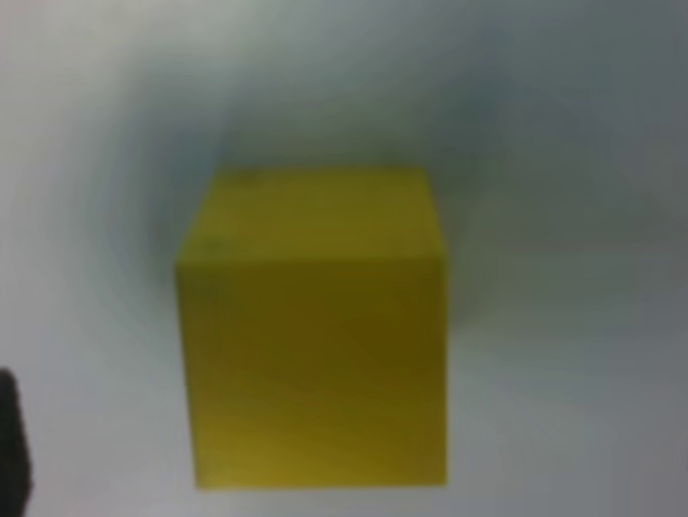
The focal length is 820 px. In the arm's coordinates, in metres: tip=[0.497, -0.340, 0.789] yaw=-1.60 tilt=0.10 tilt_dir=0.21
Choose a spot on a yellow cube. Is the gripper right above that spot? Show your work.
Yellow cube: pixel (316, 321)
Spot straight below the gripper: (351, 398)
Gap right in the picture ≈ -0.005 m
Gap up in the picture ≈ 0.012 m
Picture right, in the arm's axes = (cos(yaw), sin(yaw)) = (cos(-1.60), sin(-1.60)) = (-0.029, -1.000)
Picture up, in the arm's axes = (-sin(yaw), cos(yaw)) = (1.000, -0.029)
Move = gap right × picture right + gap up × picture up = -0.005 × (-0.029, -1.000) + 0.012 × (1.000, -0.029) = (0.012, 0.005) m
New position = tip + move = (0.497, -0.340) + (0.012, 0.005) = (0.509, -0.335) m
Length of the move = √(0.012² + 0.005²) = 0.013 m
Lined up (within 0.02 m)? 0.013 < 0.02, so yes
